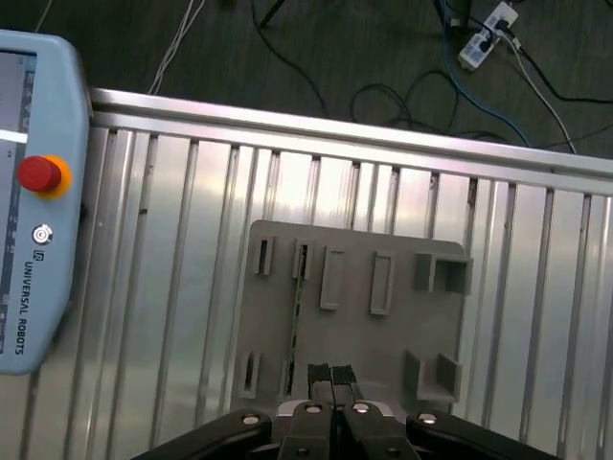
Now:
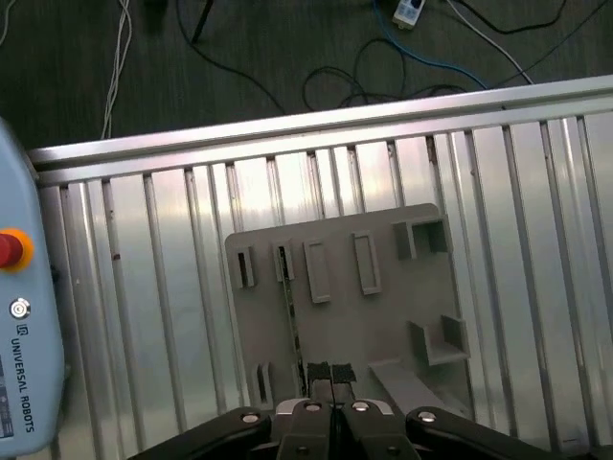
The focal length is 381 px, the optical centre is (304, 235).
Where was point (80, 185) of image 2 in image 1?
[129, 134]
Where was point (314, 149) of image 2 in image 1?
[360, 161]
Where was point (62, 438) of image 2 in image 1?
[45, 369]
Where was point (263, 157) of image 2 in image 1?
[310, 155]
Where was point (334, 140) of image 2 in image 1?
[382, 157]
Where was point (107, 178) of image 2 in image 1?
[156, 134]
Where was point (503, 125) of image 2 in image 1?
[548, 187]
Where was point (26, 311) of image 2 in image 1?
[47, 239]
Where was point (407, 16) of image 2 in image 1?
[472, 57]
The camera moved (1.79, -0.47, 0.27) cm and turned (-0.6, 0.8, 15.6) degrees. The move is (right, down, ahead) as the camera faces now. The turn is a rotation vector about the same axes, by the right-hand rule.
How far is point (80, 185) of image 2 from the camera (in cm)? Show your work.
Match in image 1: (129, 134)
Lens distortion: small
Corrected for the turn = (129, 134) rotated by (0.6, -0.8, -15.6) degrees = (101, 181)
Shift in x = 101 − 80 = 21 px
Pixels from centre = 101 − 304 = -203 px
Depth = (focal length × move right − pixels from centre × move ahead) ÷ shift = (381 × 1.79 − (-203) × 0.27) ÷ 21 = (681.99 − (-54.81)) ÷ 21 = 736.8 ÷ 21 = 35.1 cm
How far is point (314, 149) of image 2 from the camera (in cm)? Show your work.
Match in image 1: (360, 161)
Lens distortion: small
Corrected for the turn = (360, 161) rotated by (0.6, -0.8, -15.6) degrees = (332, 145)
Shift in x = 332 − 314 = 18 px
Pixels from centre = 332 − 304 = 28 px
Depth = (focal length × move right − pixels from centre × move ahead) ÷ shift = (381 × 1.79 − 28 × 0.27) ÷ 18 = (681.99 − 7.56) ÷ 18 = 674.43 ÷ 18 = 37.5 cm
